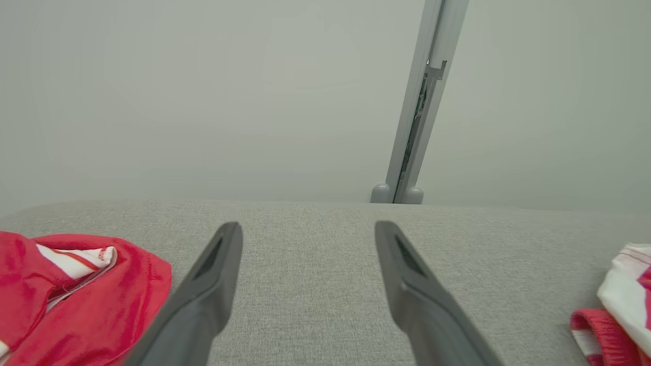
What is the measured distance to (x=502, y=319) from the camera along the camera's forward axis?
247 mm

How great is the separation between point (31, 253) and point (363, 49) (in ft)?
1.87

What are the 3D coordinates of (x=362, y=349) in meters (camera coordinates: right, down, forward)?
(0.024, 0.109, 0.212)

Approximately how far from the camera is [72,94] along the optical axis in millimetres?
597

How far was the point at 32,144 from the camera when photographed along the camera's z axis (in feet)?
2.05

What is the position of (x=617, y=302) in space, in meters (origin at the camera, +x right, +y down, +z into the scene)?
(0.205, 0.083, 0.227)

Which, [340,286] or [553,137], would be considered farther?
[553,137]

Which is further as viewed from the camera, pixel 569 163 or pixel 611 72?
pixel 569 163

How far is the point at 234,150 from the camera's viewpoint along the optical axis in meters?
0.68

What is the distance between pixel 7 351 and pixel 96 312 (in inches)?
1.85

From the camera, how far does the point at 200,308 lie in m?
0.07

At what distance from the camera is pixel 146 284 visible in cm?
22.6

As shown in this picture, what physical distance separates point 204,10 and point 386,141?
0.41 meters

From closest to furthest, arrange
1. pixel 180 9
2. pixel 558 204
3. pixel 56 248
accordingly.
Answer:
pixel 56 248 → pixel 180 9 → pixel 558 204

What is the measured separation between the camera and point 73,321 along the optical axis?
6.85 inches

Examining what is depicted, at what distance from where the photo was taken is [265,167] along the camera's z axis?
70.6cm

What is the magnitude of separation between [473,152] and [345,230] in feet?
1.64

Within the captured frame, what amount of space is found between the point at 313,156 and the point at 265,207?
336 millimetres

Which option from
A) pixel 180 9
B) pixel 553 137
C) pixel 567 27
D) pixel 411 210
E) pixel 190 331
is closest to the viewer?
pixel 190 331

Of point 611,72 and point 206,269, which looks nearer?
point 206,269

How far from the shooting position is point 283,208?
1.278 feet

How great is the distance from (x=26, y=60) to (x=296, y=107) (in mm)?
474

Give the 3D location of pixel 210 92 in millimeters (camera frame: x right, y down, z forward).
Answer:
(-212, -167, 627)
